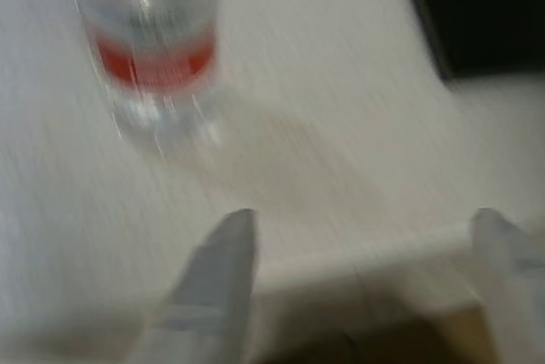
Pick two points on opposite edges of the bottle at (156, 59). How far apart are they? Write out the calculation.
Actual size ≈ 6.0 cm
Endpoints: (95, 59), (215, 59)
Apparent size = 215 - 95 = 120 px
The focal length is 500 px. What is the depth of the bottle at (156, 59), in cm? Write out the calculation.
Distance = focal length * actual size / apparent size = 500 * 6.0 / 120 = 25.0 cm
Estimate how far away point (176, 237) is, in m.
0.308
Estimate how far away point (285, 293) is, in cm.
32.4
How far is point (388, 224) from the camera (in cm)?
34.3
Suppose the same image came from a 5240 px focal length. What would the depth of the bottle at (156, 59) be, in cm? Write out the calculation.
Distance = focal length * actual size / apparent size = 5240 * 6.0 / 120 = 262.0 cm
